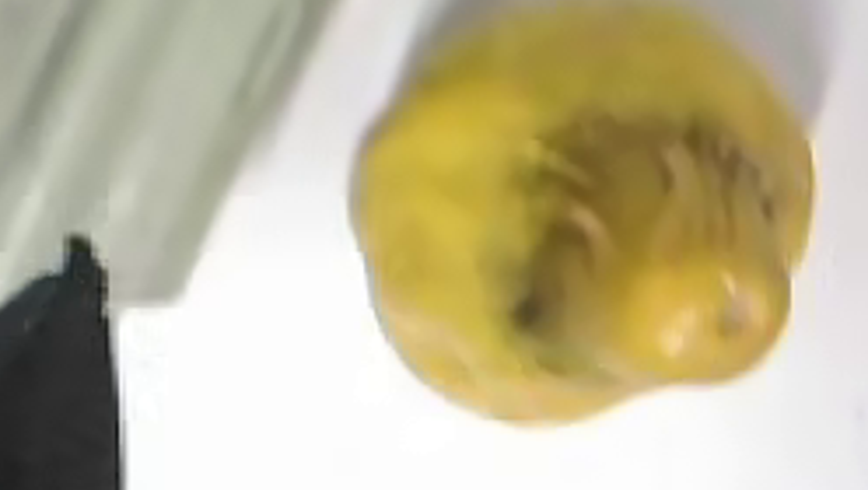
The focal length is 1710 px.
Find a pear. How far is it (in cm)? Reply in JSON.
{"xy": [589, 208], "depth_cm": 25.9}
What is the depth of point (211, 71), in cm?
26.1
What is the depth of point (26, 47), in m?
0.261
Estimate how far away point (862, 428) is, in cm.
32.0
